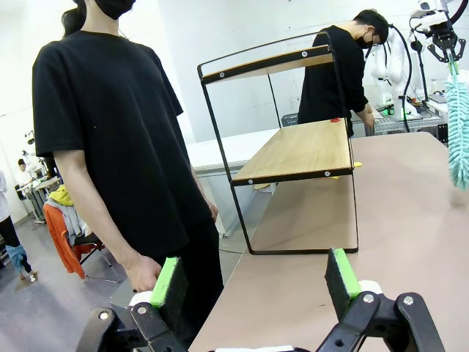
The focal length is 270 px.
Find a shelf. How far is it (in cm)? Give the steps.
Position in the image: (300, 149)
Edges: (251, 158), (350, 145)
Size in the image = sqrt((350 - 251)^2 + (158 - 145)^2) = 100 px
Actual size ≈ 19.9 cm
Distance from the camera = focal length * actual size / size in the image = 270 * 19.9 / 100 = 53.7 cm
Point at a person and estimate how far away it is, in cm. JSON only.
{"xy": [111, 111], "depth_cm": 53.7}
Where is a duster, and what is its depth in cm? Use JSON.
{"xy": [459, 124], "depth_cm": 42.0}
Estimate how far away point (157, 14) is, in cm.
171.2
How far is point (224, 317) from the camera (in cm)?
36.9
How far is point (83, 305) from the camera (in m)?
1.732
